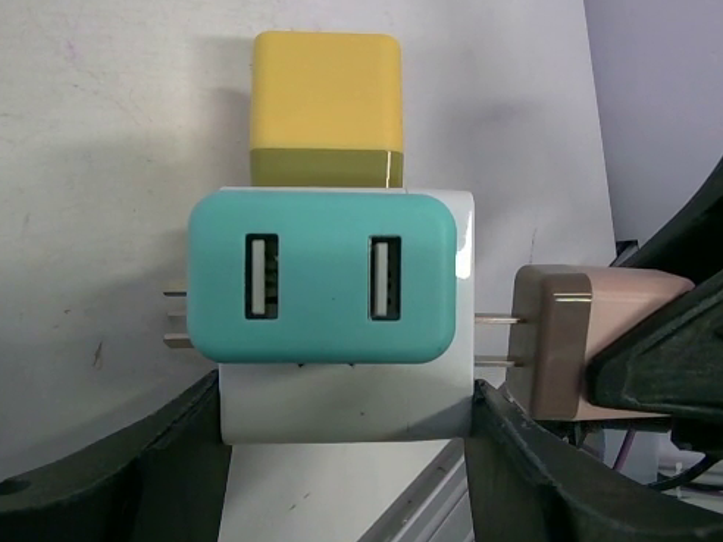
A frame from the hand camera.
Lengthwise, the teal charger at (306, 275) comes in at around 49mm.
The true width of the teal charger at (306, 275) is 31mm.
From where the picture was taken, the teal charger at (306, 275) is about 104mm away.
